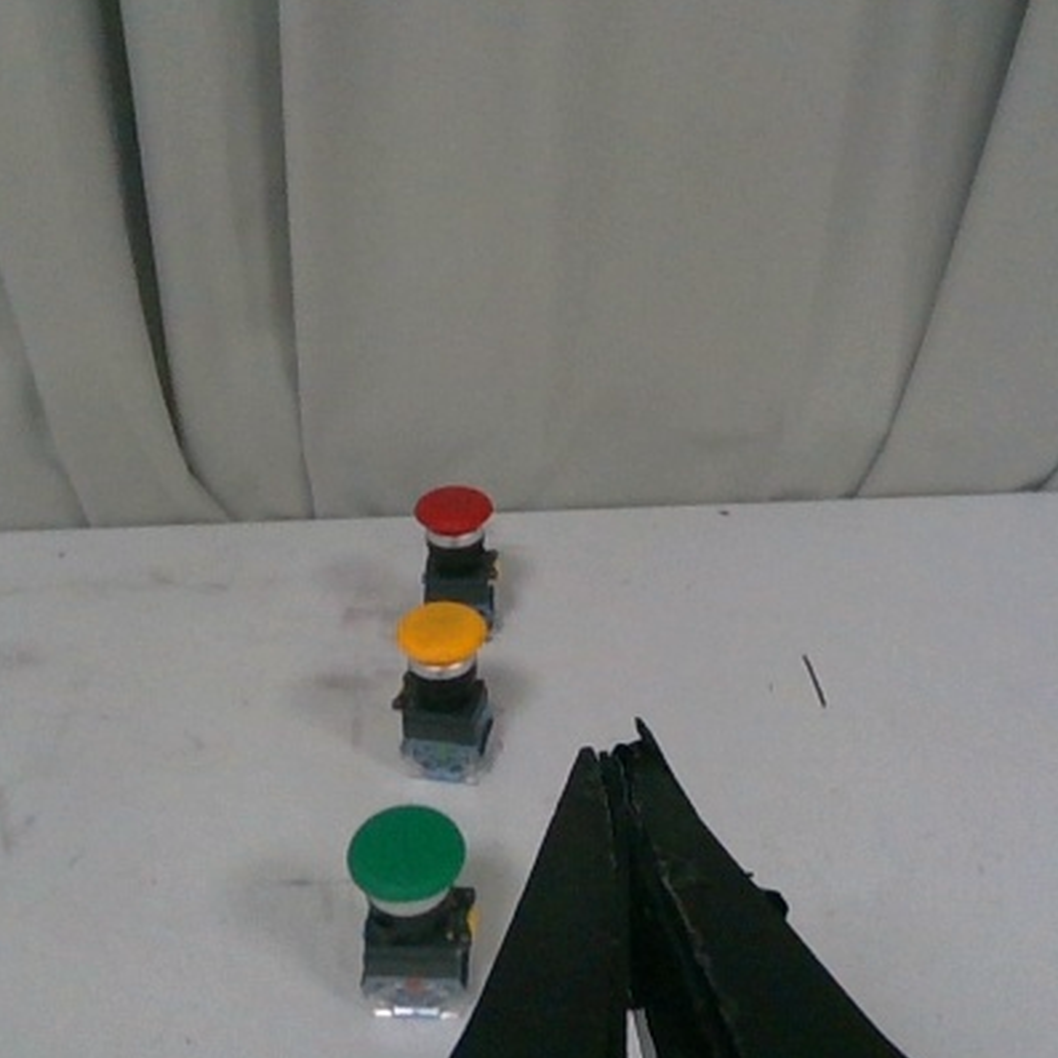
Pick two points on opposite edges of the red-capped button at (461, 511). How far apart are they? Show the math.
Real size: about 3.7 cm
Edges: (414, 511), (491, 511)
Apparent size = 491 - 414 = 77 px
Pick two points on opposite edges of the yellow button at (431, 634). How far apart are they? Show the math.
Real size: about 3.6 cm
Edges: (398, 634), (486, 634)
Apparent size = 486 - 398 = 88 px
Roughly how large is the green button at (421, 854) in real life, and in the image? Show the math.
Real size: about 3.7 cm
Edges: (347, 854), (465, 854)
Apparent size = 465 - 347 = 118 px
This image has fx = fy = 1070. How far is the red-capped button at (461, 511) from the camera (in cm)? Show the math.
Distance = focal length * real size / apparent size = 1070 * 3.7 / 77 = 51.4 cm
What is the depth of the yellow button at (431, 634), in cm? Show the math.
Distance = focal length * real size / apparent size = 1070 * 3.6 / 88 = 43.8 cm
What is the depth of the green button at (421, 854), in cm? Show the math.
Distance = focal length * real size / apparent size = 1070 * 3.7 / 118 = 33.6 cm
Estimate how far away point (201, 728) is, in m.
0.493
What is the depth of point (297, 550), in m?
0.616
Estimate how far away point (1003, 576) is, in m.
0.576
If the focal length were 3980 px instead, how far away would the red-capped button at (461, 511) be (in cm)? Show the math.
Distance = focal length * real size / apparent size = 3980 * 3.7 / 77 = 191.2 cm
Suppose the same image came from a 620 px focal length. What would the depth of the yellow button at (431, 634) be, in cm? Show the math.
Distance = focal length * real size / apparent size = 620 * 3.6 / 88 = 25.4 cm
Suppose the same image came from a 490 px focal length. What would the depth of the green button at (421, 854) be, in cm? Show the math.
Distance = focal length * real size / apparent size = 490 * 3.7 / 118 = 15.4 cm
